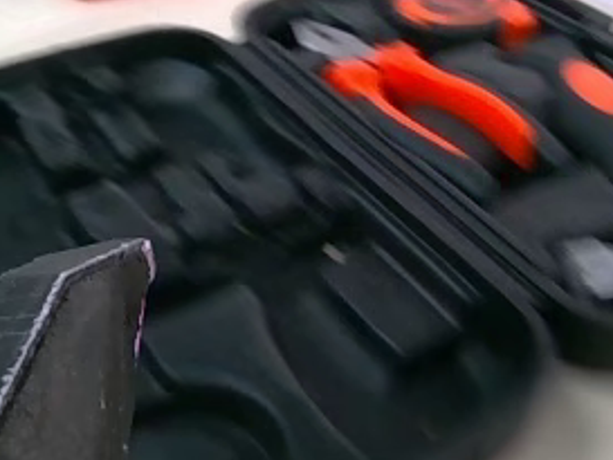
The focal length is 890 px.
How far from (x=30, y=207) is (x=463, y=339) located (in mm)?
157

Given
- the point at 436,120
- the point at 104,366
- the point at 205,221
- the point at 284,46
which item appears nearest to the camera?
the point at 104,366

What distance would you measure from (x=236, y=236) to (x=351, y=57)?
11.9 cm

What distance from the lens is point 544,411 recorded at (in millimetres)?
246

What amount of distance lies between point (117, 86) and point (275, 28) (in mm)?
80

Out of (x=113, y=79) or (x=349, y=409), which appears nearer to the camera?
(x=349, y=409)

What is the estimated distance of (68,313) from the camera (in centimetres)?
7.6

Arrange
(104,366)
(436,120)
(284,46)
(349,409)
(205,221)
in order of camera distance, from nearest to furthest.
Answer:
(104,366), (349,409), (205,221), (436,120), (284,46)

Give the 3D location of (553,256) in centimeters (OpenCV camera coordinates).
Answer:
(7.5, 0.8, 26.3)

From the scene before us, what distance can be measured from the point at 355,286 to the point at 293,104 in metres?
0.095

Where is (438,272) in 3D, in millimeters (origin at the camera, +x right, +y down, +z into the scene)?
(40, 13, 265)

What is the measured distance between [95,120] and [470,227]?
0.160 metres

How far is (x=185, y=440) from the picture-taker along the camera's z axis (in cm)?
22.3

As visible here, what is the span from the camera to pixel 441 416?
23.4 centimetres

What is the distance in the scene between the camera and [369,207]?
28.8cm

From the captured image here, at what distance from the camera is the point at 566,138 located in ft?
1.040

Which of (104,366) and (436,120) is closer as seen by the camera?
(104,366)

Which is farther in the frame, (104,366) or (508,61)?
(508,61)

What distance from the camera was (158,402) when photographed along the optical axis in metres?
0.231

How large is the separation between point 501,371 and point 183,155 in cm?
15.2

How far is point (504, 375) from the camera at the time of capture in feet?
0.782

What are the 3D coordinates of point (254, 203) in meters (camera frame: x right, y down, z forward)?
(-0.016, -0.008, 0.292)

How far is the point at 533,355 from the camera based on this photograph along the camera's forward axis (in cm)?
23.1
